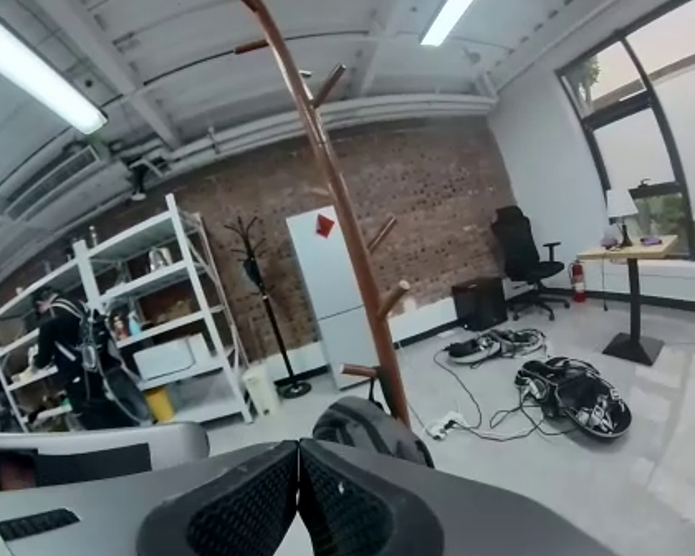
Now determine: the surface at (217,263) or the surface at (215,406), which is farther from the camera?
The surface at (217,263) is deeper.
